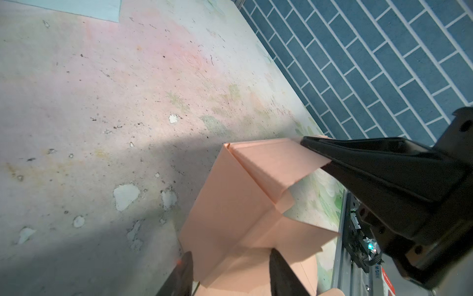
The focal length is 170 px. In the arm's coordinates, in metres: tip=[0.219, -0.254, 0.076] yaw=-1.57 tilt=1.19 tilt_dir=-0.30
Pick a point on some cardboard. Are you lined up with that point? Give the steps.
Cardboard: pixel (235, 225)
Going straight down, the gripper lands at: (224, 259)
Error right in the image ≈ -0.005 m (as if seen from straight overhead; perspective puts the point's pixel right of the landing spot)
Error up in the image ≈ 0.013 m
Image right, in the arm's axes = (cos(yaw), sin(yaw)) = (cos(-1.57), sin(-1.57)) = (0.001, -1.000)
Image up, in the arm's axes = (-sin(yaw), cos(yaw)) = (1.000, 0.001)
Move = error right * image right + error up * image up = -0.005 * (0.001, -1.000) + 0.013 * (1.000, 0.001) = (0.013, 0.005) m
Target = tip + move = (0.219, -0.254) + (0.013, 0.005) = (0.232, -0.249) m
Distance to move = sqrt(0.013^2 + 0.005^2) = 0.014 m
Lined up (within 0.02 m)? 0.014 < 0.02, so yes
